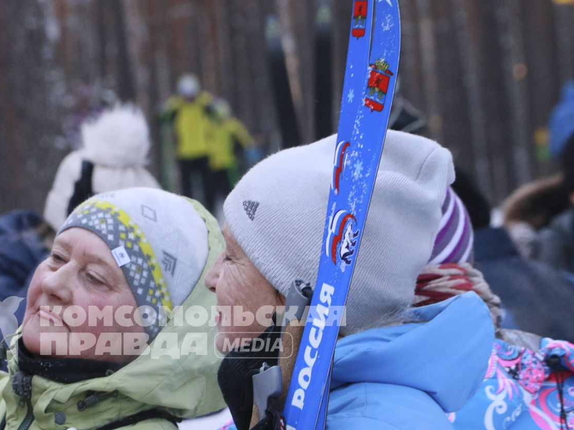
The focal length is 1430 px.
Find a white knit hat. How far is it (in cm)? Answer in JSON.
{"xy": [301, 215], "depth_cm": 137.3}
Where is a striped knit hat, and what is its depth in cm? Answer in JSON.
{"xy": [453, 233], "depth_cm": 183.1}
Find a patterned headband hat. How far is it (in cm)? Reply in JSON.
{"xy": [148, 245], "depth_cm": 173.1}
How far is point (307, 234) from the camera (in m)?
1.371
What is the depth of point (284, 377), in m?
1.308
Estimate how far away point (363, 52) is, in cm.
130.3
